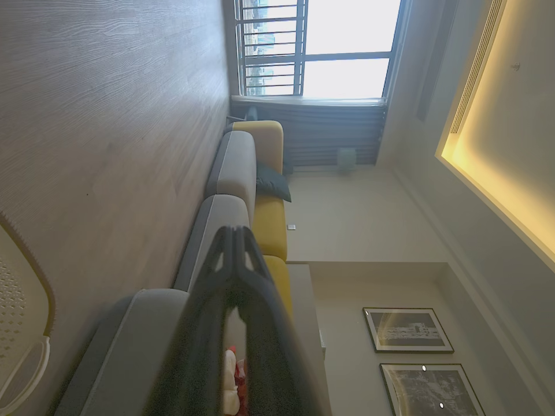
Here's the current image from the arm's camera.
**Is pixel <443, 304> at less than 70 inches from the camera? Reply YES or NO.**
NO

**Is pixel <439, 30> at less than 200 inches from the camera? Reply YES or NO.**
YES

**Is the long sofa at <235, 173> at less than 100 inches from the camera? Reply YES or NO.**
YES

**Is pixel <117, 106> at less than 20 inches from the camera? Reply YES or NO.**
NO

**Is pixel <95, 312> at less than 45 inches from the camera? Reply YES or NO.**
YES

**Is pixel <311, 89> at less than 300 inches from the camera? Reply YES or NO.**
YES

